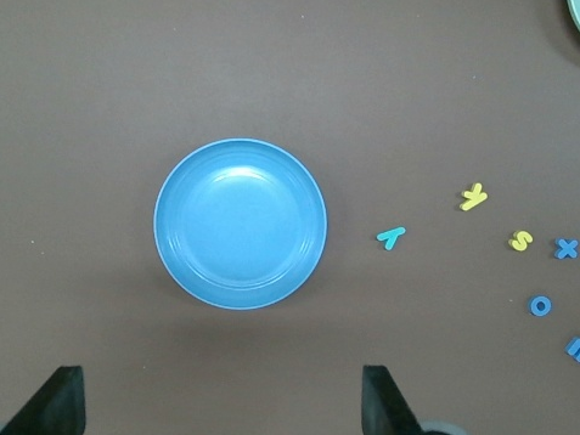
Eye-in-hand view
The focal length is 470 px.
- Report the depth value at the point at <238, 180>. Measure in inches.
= 21.7
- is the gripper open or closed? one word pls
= Open
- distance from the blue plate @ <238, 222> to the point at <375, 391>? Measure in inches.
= 16.9
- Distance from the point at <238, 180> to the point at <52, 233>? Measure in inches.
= 9.1
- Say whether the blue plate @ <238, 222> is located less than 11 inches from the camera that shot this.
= Nope
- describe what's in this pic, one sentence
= A blue plate sits on a plain grey-brown surface with some small colourful letter pieces to its right, other items cut off at the right and bottom edges, and two dark gripper fingers at the bottom.
